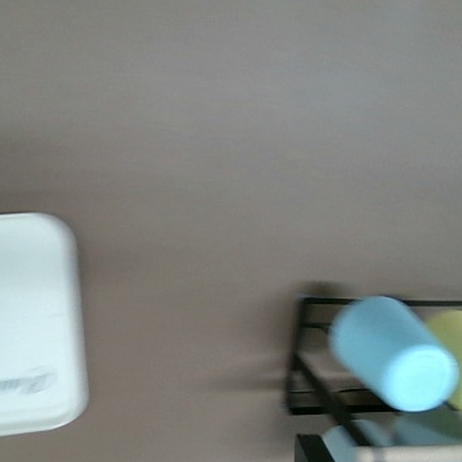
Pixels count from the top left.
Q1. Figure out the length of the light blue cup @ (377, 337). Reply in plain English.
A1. That's around 11.1 cm.

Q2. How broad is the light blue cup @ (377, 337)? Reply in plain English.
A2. 6.8 cm, roughly.

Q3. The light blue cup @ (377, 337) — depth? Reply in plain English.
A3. The depth is 43.0 cm.

